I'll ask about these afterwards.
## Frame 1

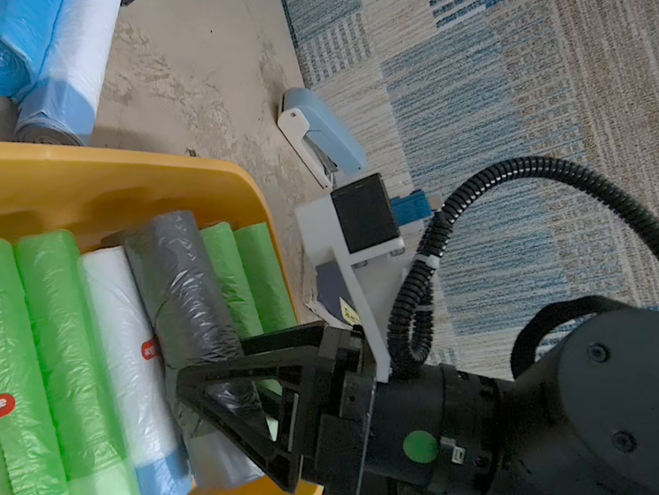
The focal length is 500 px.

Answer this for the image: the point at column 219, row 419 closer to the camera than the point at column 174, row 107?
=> Yes.
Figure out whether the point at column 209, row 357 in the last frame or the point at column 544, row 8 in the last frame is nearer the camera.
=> The point at column 209, row 357 in the last frame is nearer the lens.
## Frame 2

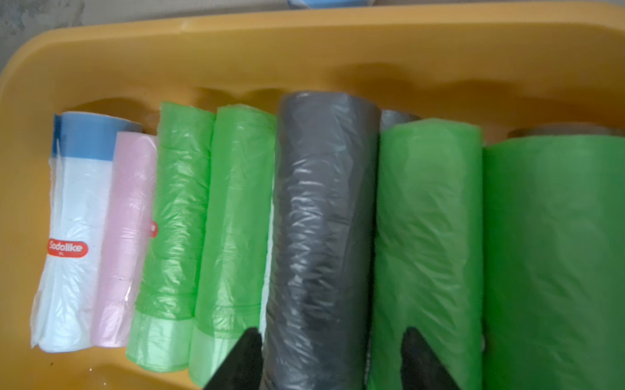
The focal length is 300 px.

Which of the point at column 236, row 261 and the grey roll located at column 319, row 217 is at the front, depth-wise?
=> The grey roll located at column 319, row 217 is the nearer one.
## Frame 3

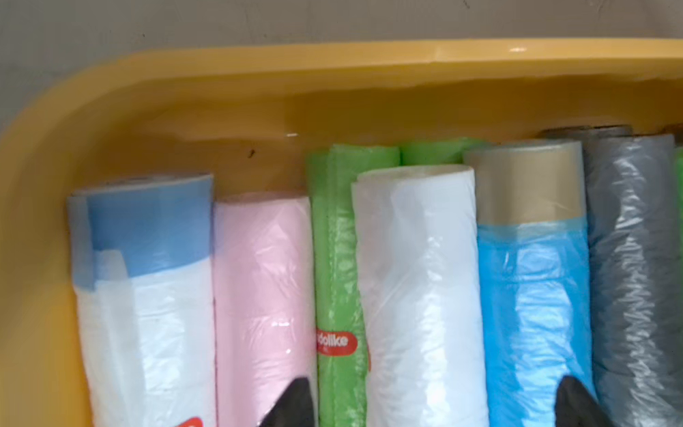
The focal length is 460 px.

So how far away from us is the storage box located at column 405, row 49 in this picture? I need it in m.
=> I'd estimate 0.148 meters.
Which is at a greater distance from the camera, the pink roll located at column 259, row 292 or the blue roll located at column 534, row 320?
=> The farther one is the pink roll.
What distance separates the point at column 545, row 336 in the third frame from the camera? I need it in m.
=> Approximately 0.159 meters.
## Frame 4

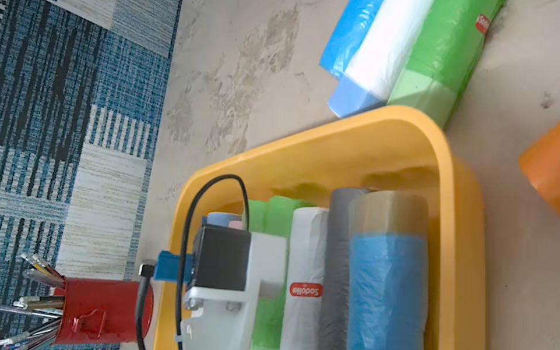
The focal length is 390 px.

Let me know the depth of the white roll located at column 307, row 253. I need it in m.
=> Depth: 0.299 meters.
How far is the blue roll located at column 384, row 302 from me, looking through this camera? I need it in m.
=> Its depth is about 0.222 meters.
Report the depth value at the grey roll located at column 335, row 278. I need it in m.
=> Roughly 0.276 meters from the viewpoint.
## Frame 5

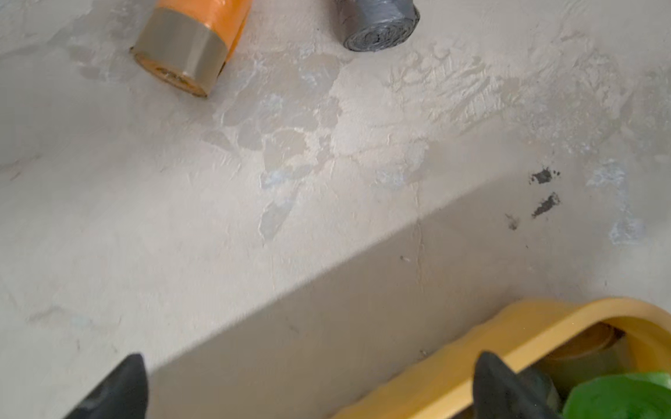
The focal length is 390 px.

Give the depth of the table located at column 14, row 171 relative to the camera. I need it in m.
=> The table located at column 14, row 171 sits about 0.206 meters away.
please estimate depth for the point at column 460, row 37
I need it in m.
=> 0.257 meters or so.
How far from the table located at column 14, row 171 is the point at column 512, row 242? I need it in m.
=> Somewhere around 0.300 meters.
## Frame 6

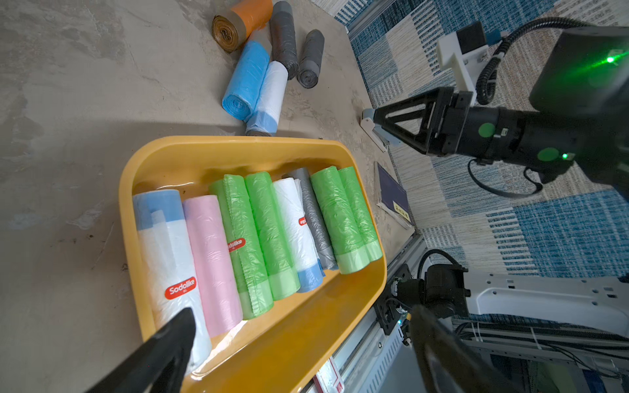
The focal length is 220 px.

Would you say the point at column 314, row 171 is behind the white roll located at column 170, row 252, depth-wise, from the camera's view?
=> Yes.
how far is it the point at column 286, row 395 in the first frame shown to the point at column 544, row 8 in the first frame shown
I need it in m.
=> It comes to 0.643 meters.
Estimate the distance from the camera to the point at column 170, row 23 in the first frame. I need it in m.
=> 0.467 meters or so.
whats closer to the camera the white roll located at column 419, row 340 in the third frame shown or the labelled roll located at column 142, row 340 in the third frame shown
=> Pretty sure it's the white roll.
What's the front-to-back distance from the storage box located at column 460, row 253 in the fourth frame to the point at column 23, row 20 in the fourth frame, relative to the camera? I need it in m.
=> The point at column 23, row 20 in the fourth frame is 0.621 meters farther back.
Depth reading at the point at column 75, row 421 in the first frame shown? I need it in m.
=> I'd estimate 0.224 meters.
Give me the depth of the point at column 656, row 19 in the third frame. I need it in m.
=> It's about 0.232 meters away.
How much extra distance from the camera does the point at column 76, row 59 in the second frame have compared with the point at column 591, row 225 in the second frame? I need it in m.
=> My estimate is 0.102 meters.
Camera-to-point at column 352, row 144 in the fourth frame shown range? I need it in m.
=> About 0.276 meters.
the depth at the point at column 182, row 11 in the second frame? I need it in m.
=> Somewhere near 0.245 meters.
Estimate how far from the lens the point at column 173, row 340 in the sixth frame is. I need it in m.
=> The point at column 173, row 340 in the sixth frame sits about 0.079 meters away.
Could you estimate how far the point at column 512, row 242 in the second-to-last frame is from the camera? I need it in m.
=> Somewhere near 0.266 meters.
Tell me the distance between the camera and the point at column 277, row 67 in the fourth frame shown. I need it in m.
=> I'd say 0.512 meters.
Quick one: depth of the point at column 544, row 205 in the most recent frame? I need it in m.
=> Somewhere near 0.554 meters.
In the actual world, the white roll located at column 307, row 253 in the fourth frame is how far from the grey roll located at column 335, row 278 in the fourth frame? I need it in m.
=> I get 0.032 meters.
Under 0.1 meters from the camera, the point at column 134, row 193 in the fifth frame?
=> No.
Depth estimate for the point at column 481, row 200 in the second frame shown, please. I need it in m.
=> The depth is 0.110 meters.
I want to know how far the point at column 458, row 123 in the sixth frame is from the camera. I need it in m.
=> I'd estimate 0.242 meters.
